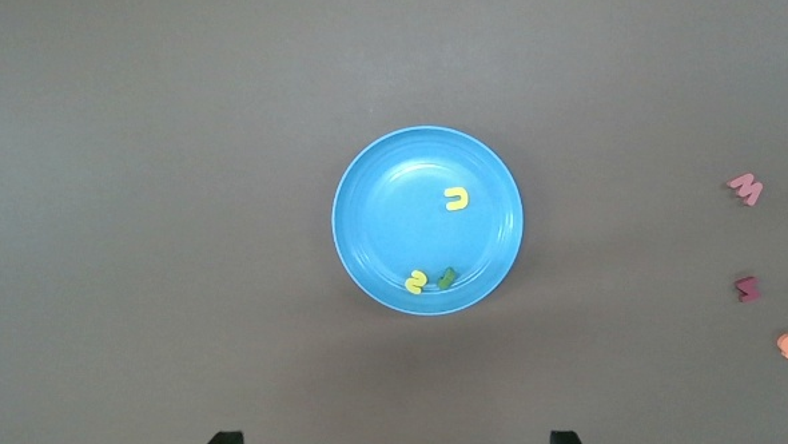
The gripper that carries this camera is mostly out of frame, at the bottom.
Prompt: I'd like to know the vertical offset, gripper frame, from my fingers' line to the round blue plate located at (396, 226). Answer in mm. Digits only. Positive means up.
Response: 49

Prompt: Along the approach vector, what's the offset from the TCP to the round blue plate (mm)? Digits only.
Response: 398

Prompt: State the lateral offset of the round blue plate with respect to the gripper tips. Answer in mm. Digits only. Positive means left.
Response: 29

